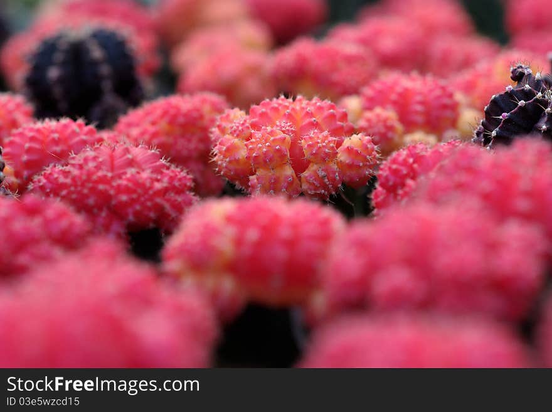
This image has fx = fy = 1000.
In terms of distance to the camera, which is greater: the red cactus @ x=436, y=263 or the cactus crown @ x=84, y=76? It would be the cactus crown.
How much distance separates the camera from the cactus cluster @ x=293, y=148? The cactus cluster @ x=293, y=148 sits about 30.2 cm away.
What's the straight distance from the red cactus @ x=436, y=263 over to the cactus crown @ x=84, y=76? Close to 25.3 cm.
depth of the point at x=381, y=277 Estimated at 21.4 cm.
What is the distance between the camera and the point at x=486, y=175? The point at x=486, y=175 sits about 23.5 cm away.
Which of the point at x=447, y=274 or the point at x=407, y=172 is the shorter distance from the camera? The point at x=447, y=274.
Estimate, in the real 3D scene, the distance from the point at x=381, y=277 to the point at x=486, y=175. That's roughly 4.1 cm.
